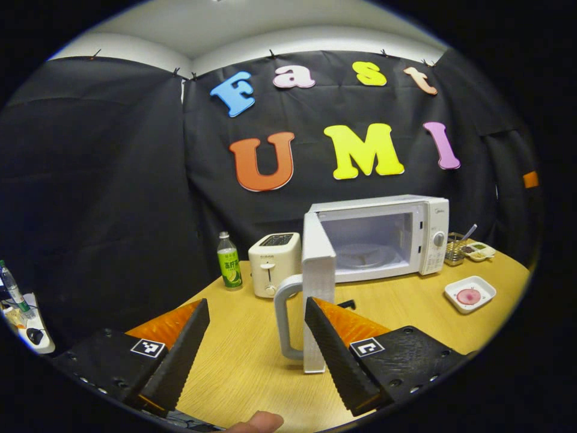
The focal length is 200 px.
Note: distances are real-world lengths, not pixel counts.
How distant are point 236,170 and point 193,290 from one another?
673mm

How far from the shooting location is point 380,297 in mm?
385

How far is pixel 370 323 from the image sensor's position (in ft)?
0.316

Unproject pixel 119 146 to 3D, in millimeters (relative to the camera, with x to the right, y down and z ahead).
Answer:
(-678, -339, 498)

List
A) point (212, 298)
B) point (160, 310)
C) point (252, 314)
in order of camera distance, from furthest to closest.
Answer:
1. point (160, 310)
2. point (212, 298)
3. point (252, 314)

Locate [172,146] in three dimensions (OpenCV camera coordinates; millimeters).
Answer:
(-529, -378, 708)

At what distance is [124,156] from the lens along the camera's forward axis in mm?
523

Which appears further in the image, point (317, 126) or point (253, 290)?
point (317, 126)

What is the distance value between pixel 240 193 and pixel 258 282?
48.8 centimetres

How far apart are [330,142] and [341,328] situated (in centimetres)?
82.6

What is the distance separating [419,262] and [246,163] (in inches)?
30.89

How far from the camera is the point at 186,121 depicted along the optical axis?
0.772 meters

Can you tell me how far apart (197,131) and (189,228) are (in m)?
0.547

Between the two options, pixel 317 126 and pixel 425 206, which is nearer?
pixel 425 206

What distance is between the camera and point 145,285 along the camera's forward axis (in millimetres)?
573

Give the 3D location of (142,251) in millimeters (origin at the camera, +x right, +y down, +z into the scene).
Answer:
(-579, 160, 588)

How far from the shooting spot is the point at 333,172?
779 mm

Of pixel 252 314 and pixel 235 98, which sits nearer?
pixel 252 314

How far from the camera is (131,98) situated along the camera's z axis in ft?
1.600

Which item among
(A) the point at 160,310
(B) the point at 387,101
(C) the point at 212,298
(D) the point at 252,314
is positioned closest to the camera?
(D) the point at 252,314

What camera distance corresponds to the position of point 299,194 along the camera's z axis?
79.4 cm

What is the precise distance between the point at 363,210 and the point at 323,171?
16.15 inches

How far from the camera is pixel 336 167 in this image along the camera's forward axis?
0.776 meters
